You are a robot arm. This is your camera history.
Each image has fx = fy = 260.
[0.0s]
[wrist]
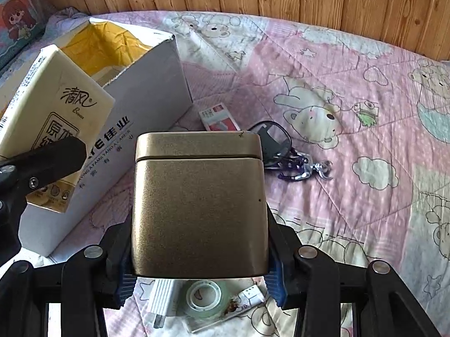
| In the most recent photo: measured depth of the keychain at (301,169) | 27.6 centimetres |
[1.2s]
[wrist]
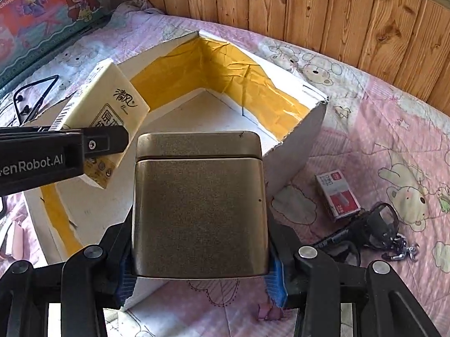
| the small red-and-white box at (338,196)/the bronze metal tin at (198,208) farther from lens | the small red-and-white box |
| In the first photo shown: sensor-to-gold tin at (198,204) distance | 8.1 centimetres |
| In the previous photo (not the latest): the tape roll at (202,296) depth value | 21.8 centimetres |
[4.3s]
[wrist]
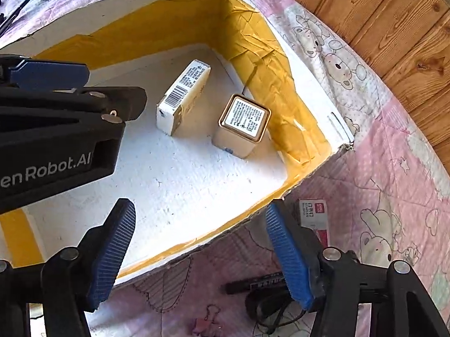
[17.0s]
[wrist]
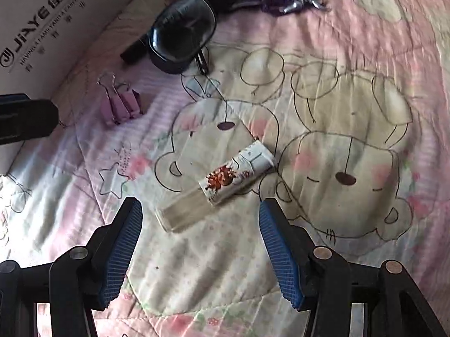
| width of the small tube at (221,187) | 2.0 centimetres |
